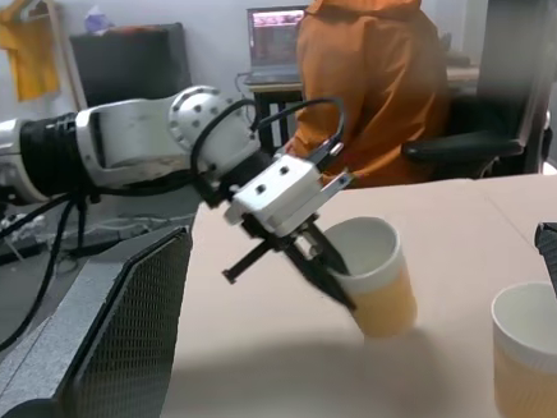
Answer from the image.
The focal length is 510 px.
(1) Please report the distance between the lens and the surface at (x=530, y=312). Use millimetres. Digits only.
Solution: 326
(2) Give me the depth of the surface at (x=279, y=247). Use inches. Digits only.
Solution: 14.6
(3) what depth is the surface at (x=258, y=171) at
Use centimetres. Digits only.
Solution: 37.4
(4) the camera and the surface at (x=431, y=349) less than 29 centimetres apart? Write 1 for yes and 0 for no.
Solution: 0
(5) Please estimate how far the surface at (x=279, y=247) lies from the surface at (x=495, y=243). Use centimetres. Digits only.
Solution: 30.2
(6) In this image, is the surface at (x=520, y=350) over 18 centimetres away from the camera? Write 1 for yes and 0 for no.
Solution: 1
